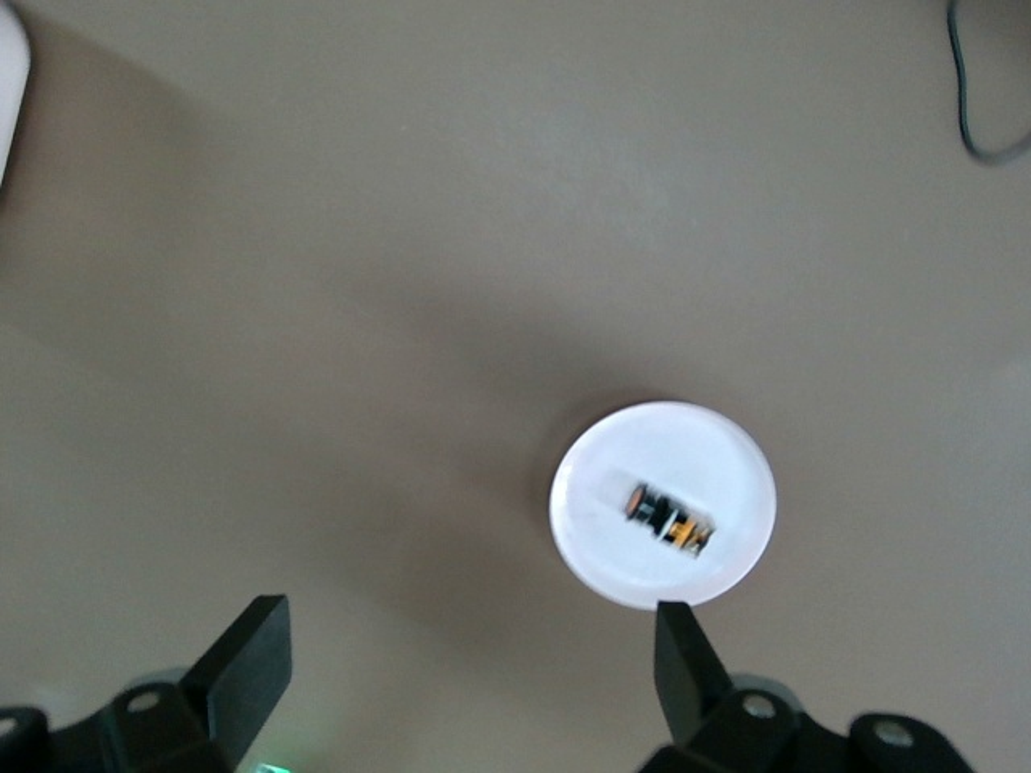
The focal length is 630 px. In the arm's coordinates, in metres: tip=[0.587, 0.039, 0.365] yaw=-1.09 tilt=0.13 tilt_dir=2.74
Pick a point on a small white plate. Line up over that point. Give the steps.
Small white plate: pixel (682, 450)
Going straight down, the gripper lands at: (545, 373)
Offset right in the picture ≈ 0.114 m
Offset up in the picture ≈ -0.065 m
Picture right, in the arm's axes = (cos(yaw), sin(yaw)) = (cos(-1.09), sin(-1.09)) = (0.462, -0.887)
Picture up, in the arm's axes = (-sin(yaw), cos(yaw)) = (0.887, 0.462)
Move = offset right × picture right + offset up × picture up = 0.114 × (0.462, -0.887) + (-0.065) × (0.887, 0.462) = (-0.005, -0.131) m
Target = tip + move = (0.587, 0.039) + (-0.005, -0.131) = (0.582, -0.092) m
Distance to move = √((-0.005)² + (-0.131)²) = 0.131 m
Lined up before moving (within 0.02 m)? 0.131 ≥ 0.02, so no
